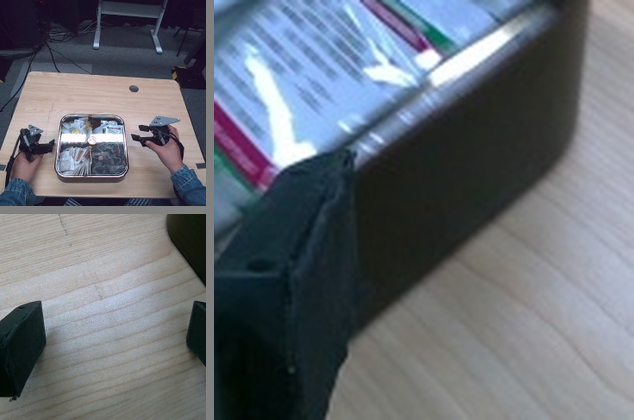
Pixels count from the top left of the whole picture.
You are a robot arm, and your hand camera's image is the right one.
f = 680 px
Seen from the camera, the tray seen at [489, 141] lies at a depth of 6.4 inches.
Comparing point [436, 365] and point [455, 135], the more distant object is point [436, 365].
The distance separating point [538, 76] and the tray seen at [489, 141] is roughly 0.8 inches.
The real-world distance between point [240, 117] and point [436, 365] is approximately 3.1 inches.
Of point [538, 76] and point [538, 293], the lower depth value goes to point [538, 76].
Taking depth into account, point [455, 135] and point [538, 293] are 2.2 inches apart.
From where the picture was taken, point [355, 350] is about 7.1 inches away.
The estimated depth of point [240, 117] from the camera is 6.5 inches.
